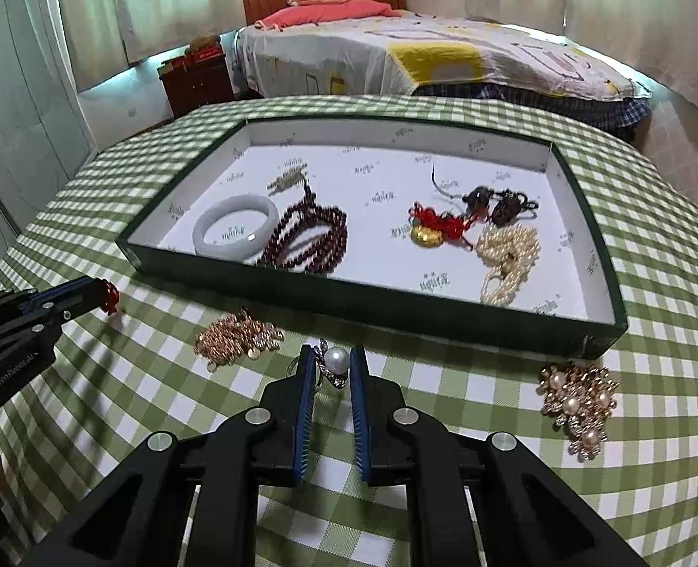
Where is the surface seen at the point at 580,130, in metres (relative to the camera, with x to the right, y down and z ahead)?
(0.390, -0.250, 0.377)

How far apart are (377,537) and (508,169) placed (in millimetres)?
304

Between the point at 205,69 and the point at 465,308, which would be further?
the point at 205,69

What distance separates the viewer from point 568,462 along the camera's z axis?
109mm

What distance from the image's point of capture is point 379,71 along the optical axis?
49.3 centimetres

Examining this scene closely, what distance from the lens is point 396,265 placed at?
196 mm

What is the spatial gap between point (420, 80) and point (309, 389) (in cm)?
60.2

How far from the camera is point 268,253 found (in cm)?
20.0

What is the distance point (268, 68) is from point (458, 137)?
51.29 inches

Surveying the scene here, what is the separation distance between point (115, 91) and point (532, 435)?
2.787 meters

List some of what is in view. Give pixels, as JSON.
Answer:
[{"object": "pearl ring", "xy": [334, 361]}]

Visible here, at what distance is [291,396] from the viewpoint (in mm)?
90

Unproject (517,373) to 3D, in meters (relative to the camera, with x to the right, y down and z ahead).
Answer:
(0.088, 0.047, 0.145)

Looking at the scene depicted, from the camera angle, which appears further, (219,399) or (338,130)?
(338,130)

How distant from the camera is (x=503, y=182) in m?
0.250

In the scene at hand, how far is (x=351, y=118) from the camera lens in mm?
288

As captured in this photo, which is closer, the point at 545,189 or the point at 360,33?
the point at 545,189

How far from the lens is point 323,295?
16.0 cm
